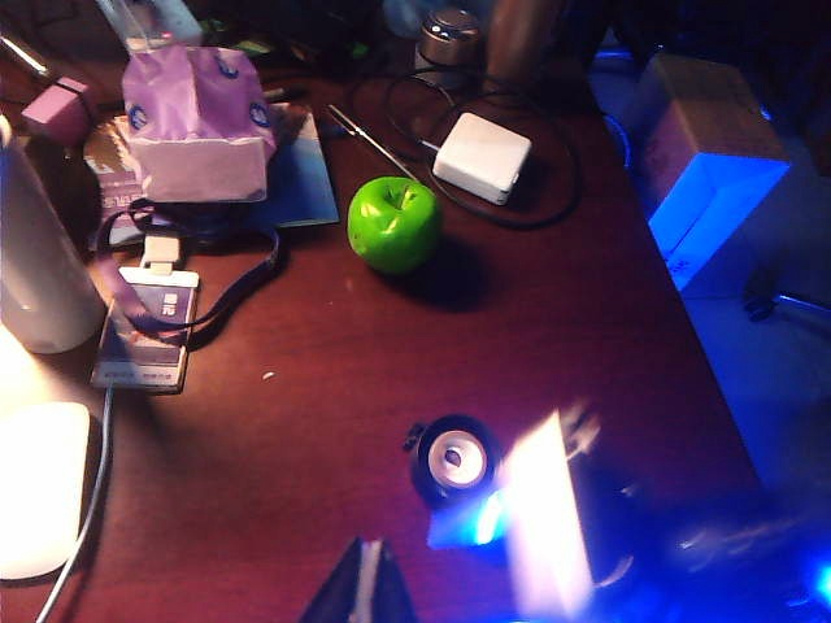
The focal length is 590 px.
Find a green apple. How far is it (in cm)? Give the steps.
Position in the image: (394, 227)
Endpoints: (394, 177), (394, 273)
Span in pixels = 273 − 177 = 96 px
Actual span ≈ 8.0 cm
Depth = focal length × actual span ÷ span in pixels = 590 × 8.0 ÷ 96 = 49.2 cm
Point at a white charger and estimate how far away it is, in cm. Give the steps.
Position in the image: (481, 158)
Endpoints: (445, 141), (518, 174)
Span in pixels = √((518 − 445)² + (174 − 141)²) = 80 px
Actual span ≈ 7.9 cm
Depth = focal length × actual span ÷ span in pixels = 590 × 7.9 ÷ 80 = 58.3 cm
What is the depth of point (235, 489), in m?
0.41
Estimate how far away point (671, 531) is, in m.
0.25
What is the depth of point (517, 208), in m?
0.59
